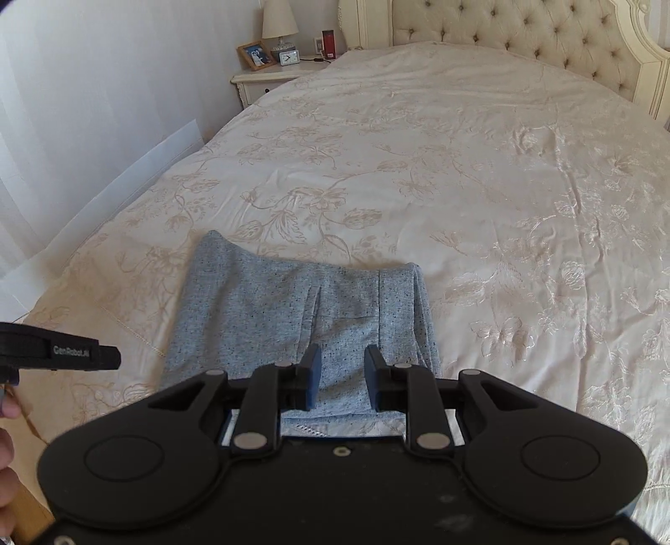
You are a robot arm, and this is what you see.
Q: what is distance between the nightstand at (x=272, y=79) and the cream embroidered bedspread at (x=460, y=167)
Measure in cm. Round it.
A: ~127 centimeters
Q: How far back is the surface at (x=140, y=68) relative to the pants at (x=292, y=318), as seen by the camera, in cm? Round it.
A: ~55 centimeters
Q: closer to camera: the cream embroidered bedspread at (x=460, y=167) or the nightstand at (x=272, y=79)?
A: the cream embroidered bedspread
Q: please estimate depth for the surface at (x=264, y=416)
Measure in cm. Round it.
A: ~7 centimeters
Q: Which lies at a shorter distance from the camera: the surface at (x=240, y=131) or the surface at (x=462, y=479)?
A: the surface at (x=462, y=479)
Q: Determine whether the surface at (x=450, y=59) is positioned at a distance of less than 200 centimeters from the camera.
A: yep
